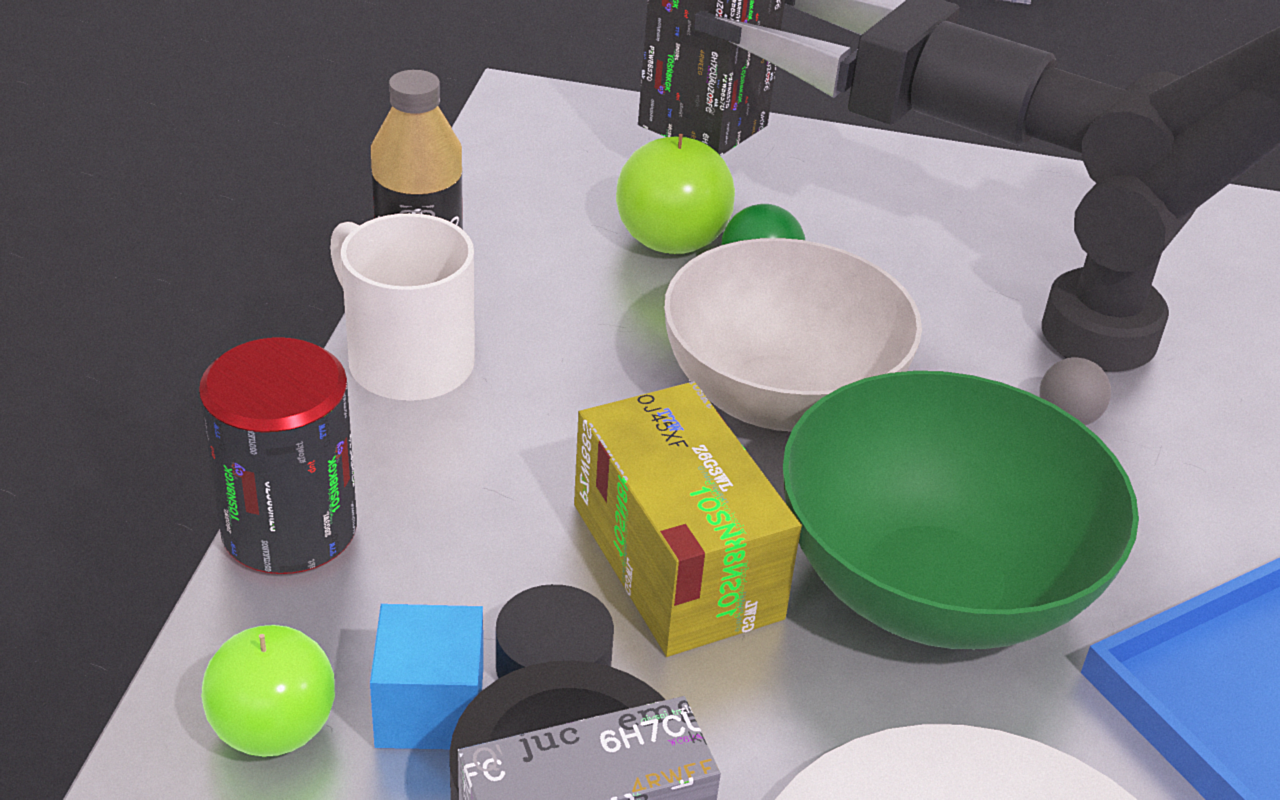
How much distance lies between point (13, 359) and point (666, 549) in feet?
5.052

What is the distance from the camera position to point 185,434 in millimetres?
2020

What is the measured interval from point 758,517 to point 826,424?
105 millimetres

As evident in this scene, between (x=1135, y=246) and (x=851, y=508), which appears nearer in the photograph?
(x=851, y=508)

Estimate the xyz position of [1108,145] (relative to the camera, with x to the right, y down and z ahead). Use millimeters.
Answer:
(284, -154, 992)

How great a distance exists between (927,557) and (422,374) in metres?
0.318

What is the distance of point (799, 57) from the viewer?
1.055m

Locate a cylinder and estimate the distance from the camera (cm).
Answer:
(552, 628), 82.5 cm

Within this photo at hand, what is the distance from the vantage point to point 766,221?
1.071 metres

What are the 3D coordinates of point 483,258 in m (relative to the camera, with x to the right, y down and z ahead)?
(-0.107, -0.096, 1.115)

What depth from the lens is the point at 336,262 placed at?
3.389ft

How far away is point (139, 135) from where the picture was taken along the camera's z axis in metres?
2.539

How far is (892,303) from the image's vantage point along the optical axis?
3.347 feet

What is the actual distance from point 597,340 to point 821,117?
1.739 metres

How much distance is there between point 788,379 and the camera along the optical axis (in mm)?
1028

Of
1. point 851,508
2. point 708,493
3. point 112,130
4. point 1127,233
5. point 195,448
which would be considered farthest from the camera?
point 112,130

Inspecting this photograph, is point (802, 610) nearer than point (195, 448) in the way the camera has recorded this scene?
Yes

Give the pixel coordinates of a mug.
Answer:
(409, 321)

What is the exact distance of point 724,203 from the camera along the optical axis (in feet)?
3.601
